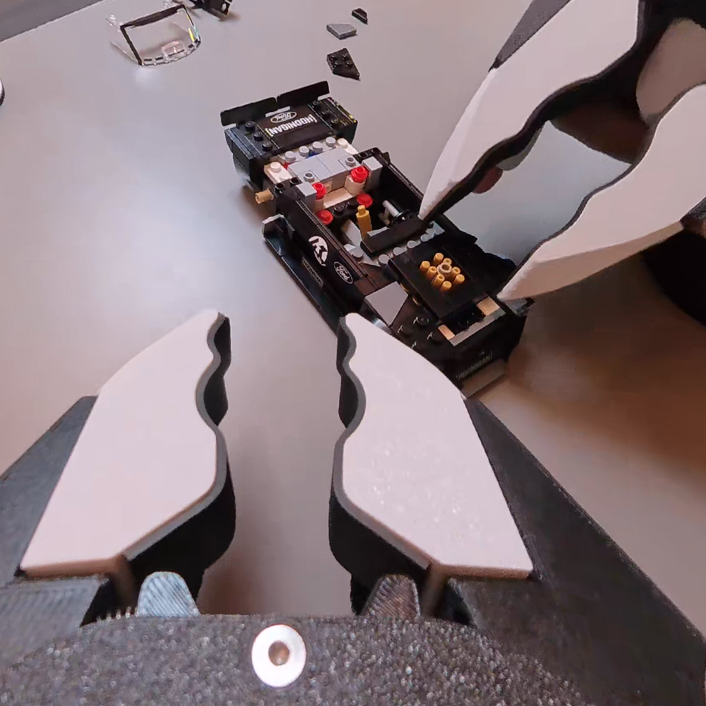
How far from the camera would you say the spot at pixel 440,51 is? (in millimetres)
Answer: About 330mm.
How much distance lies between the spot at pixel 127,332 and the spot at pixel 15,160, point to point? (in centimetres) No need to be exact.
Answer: approx 12cm
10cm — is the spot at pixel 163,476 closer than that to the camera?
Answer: Yes.
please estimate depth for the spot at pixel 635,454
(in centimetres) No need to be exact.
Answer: About 20cm.
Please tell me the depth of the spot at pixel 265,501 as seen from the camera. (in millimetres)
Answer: I'd say 157mm.
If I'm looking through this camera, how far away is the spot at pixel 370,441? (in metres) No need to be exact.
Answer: 0.08m.
